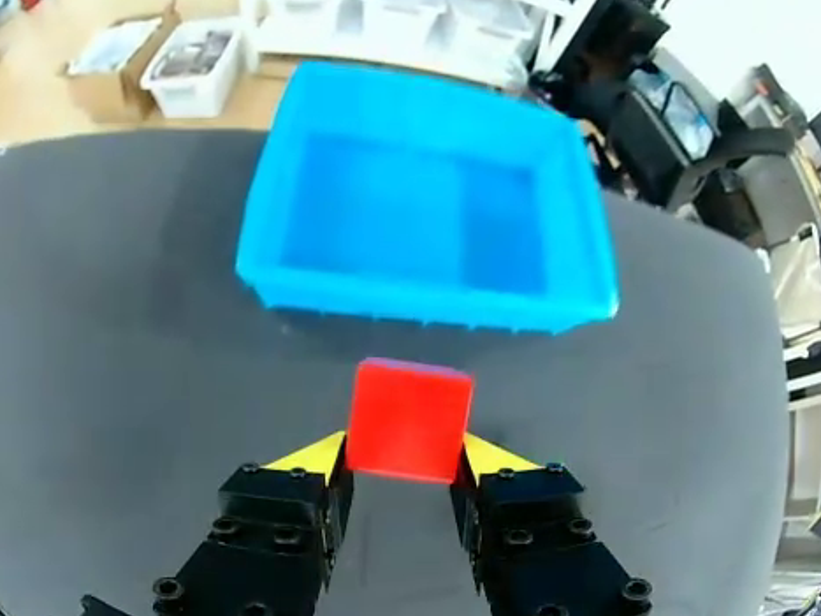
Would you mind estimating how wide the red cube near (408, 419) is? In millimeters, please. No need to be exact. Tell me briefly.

I'd say 32 mm.

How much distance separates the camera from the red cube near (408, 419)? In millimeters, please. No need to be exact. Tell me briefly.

Around 99 mm.

